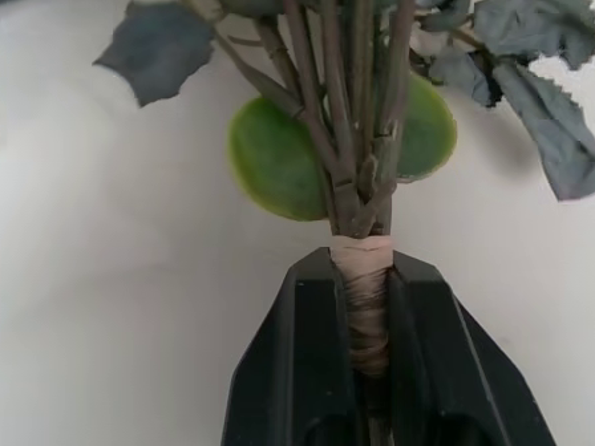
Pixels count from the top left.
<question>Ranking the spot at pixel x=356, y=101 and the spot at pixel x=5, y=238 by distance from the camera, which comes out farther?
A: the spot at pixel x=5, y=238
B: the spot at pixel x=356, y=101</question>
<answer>A</answer>
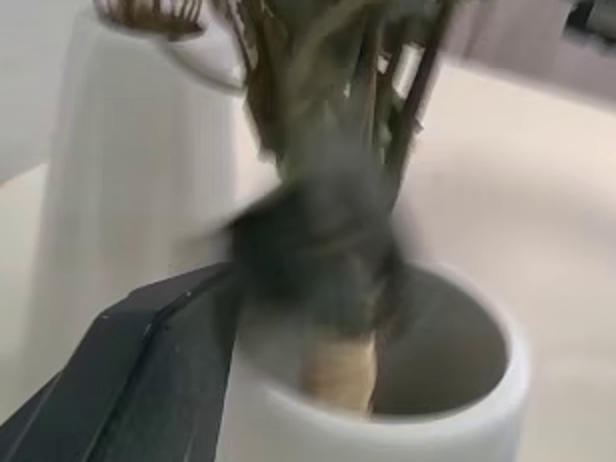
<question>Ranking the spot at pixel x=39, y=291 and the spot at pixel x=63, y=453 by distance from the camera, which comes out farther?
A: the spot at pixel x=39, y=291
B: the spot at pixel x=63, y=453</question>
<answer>A</answer>
